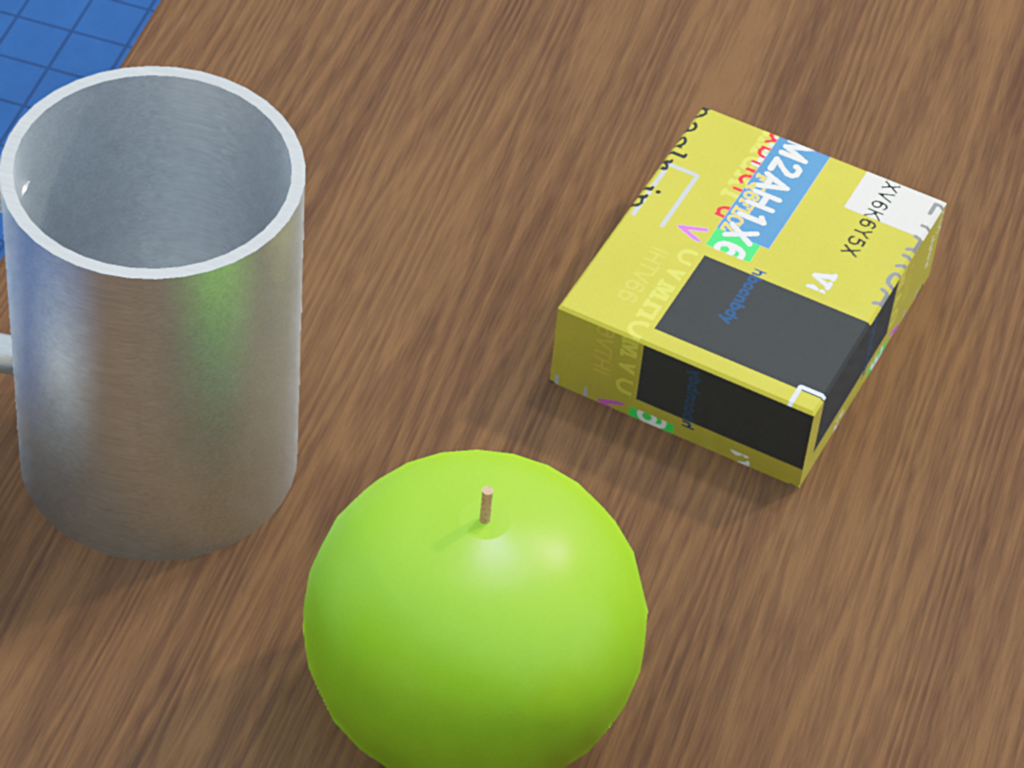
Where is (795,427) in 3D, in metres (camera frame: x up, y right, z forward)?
(-0.011, 0.071, 0.795)

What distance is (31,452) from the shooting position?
0.775m

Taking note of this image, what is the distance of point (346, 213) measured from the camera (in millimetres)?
865

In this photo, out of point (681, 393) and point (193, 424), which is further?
point (681, 393)

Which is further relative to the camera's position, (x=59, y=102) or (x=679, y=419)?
(x=679, y=419)

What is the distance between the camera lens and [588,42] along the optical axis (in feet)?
3.014

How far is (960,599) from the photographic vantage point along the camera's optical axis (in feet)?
2.590

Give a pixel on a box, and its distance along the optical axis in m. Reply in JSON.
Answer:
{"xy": [746, 295], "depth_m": 0.814}

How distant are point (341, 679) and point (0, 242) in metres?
1.245

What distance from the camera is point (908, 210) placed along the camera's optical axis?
839mm

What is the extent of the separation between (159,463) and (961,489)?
0.682 feet

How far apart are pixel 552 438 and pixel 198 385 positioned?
116 mm

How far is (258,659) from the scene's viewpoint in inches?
30.01

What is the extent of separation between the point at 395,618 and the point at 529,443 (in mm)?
129

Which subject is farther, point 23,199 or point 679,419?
point 679,419

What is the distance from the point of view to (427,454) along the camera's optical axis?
2.655ft

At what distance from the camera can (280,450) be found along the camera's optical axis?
779 mm

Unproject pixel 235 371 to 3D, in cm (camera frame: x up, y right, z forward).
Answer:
(0.3, -6.4, 73.9)
